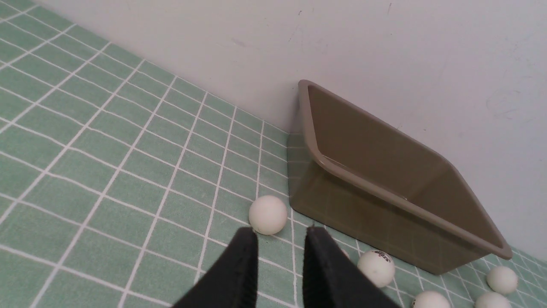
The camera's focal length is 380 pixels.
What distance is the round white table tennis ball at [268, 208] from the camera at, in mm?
385 mm
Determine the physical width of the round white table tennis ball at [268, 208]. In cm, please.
3.9 cm
